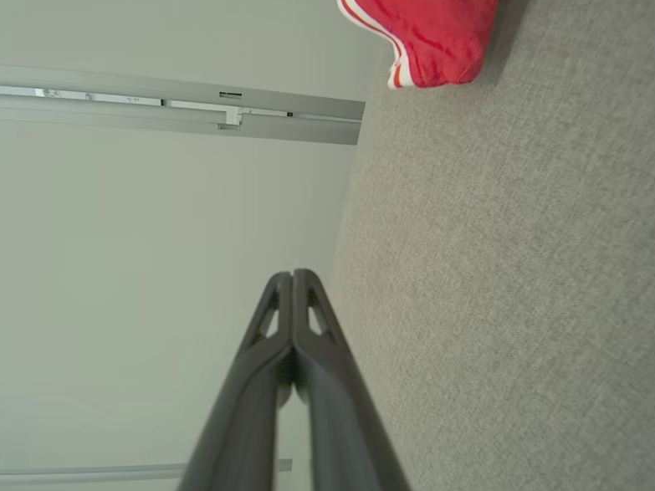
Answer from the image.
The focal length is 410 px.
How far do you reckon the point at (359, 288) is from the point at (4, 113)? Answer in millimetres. 623 mm.
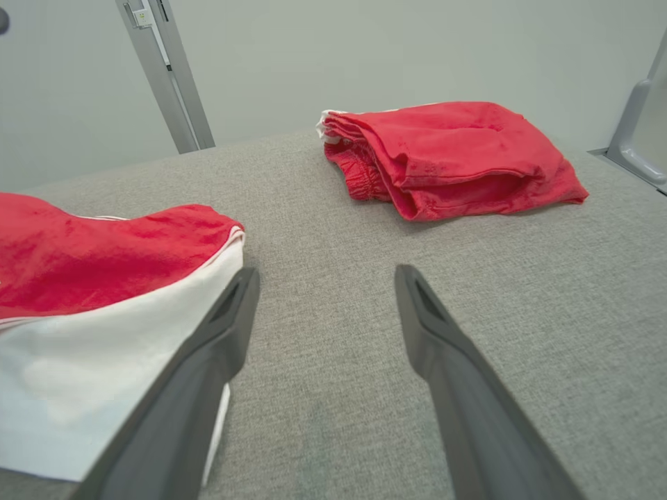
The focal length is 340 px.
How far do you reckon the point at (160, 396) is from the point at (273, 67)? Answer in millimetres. 672 mm.
